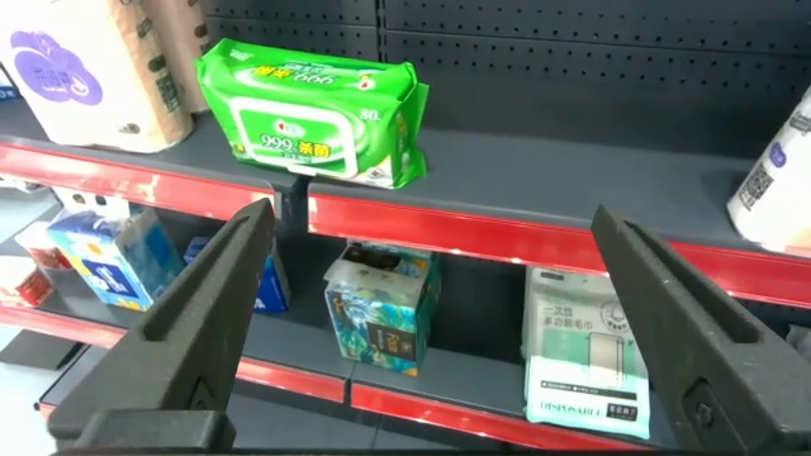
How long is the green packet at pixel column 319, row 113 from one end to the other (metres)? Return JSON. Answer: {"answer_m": 0.191}
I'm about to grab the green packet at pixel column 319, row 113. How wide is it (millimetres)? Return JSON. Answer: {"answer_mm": 107}
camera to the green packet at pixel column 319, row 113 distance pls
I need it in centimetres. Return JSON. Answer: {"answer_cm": 34.4}
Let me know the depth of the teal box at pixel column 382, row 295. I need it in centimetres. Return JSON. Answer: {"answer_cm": 56.4}
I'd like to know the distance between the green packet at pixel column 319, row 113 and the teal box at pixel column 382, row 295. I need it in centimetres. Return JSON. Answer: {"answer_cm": 28.8}
